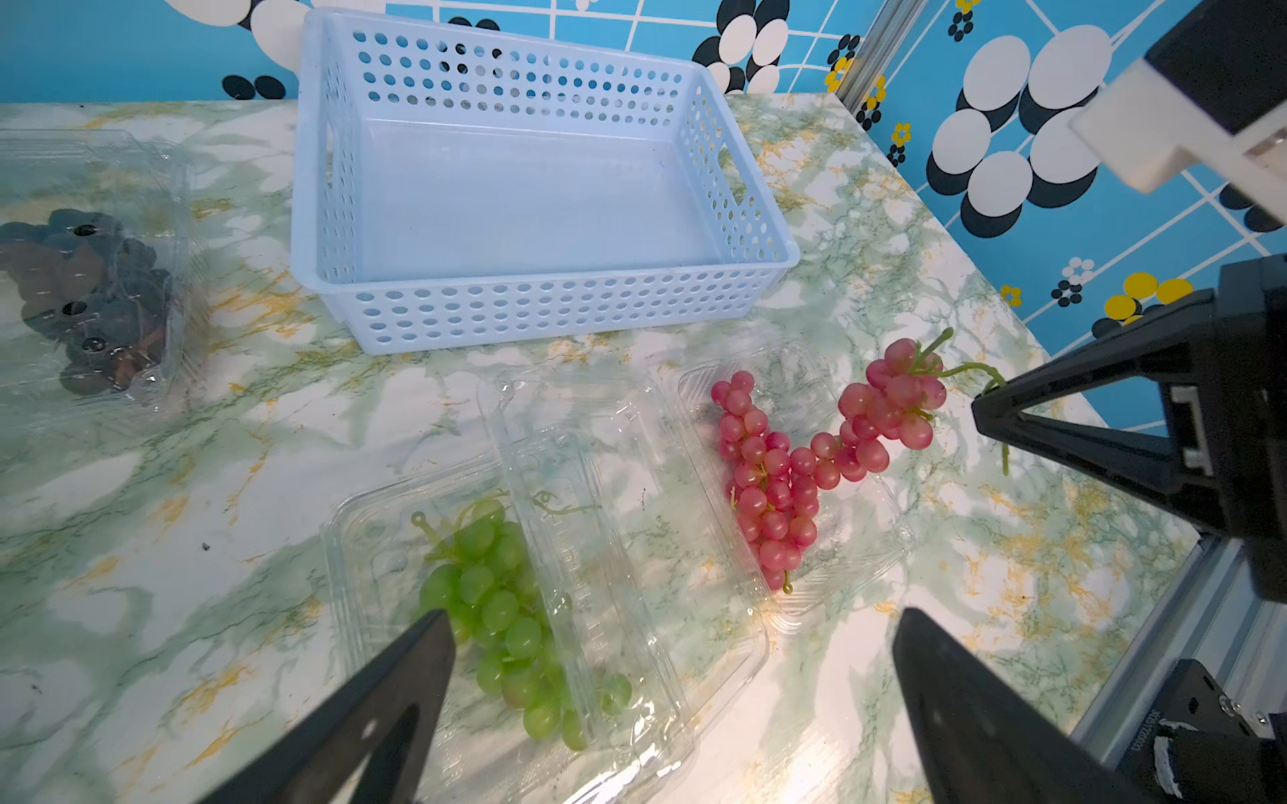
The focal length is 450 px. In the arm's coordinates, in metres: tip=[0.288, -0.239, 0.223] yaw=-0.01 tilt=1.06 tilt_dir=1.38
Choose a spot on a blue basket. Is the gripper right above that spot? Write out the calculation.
Blue basket: at (528, 313)
Where the gripper would land: (562, 662)
Gap right in the picture ≈ -0.049 m
Gap up in the picture ≈ 0.203 m
Picture right, in the arm's axes = (cos(yaw), sin(yaw)) = (cos(-0.01), sin(-0.01)) = (1.000, -0.010)
Picture up, in the arm's axes = (-sin(yaw), cos(yaw)) = (0.010, 1.000)
Move = gap right × picture right + gap up × picture up = -0.049 × (1.000, -0.010) + 0.203 × (0.010, 1.000) = (-0.047, 0.203) m
Goal = tip + move = (0.288, -0.239) + (-0.047, 0.203) = (0.241, -0.036) m
Length of the move = √((-0.047)² + 0.203²) = 0.208 m
Lined up (within 0.02 m)? 0.208 ≥ 0.02, so no
